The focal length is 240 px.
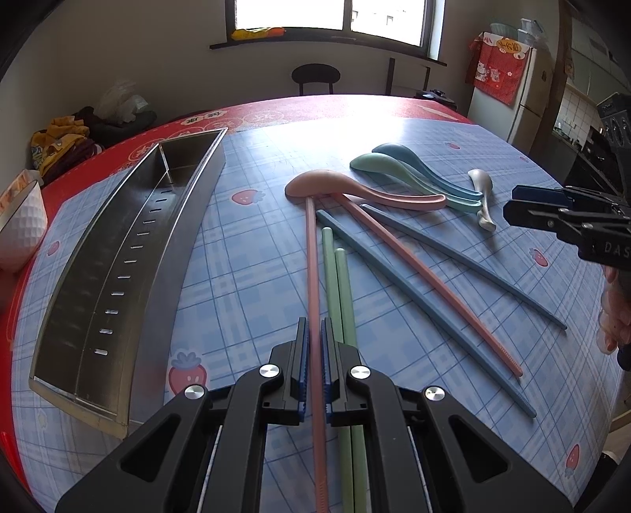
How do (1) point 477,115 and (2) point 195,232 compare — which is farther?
(1) point 477,115

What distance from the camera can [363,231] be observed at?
0.601 ft

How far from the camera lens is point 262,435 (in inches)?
2.27

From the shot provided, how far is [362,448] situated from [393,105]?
2.091 feet

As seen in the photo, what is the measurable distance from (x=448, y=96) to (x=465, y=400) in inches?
82.26

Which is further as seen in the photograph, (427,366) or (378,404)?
(427,366)

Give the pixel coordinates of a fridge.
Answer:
(525, 103)

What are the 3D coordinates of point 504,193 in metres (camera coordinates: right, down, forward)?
(0.261, -0.094, 0.247)

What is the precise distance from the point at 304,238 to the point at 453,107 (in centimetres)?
143.3

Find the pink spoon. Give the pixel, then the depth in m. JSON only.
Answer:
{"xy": [339, 188], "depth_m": 0.200}

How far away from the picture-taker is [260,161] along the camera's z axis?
254 millimetres

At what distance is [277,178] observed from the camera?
0.23 metres

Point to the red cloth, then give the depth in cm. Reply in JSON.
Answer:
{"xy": [276, 111], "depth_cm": 39.8}

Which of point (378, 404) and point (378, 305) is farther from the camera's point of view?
point (378, 305)

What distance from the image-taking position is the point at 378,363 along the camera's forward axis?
119 millimetres

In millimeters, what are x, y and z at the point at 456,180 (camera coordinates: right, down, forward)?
(177, -101, 250)

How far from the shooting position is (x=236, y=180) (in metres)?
0.23

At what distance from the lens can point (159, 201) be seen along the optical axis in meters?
0.21

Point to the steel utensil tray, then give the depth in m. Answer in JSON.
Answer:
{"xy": [118, 276], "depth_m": 0.148}

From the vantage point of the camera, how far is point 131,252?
16.3cm

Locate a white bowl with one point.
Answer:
(20, 225)

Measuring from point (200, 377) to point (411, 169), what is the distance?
283mm

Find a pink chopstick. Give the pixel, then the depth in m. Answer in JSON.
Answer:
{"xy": [314, 268], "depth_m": 0.158}
